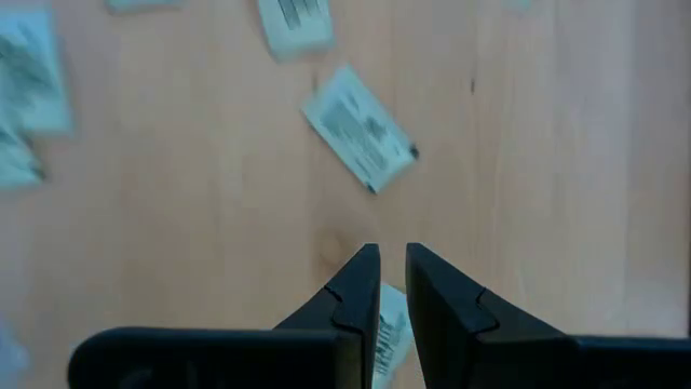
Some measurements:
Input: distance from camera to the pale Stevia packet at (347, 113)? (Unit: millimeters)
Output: 186 mm
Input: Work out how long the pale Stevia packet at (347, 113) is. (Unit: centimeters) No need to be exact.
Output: 6 cm
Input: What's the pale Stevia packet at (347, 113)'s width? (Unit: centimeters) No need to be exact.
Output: 4 cm
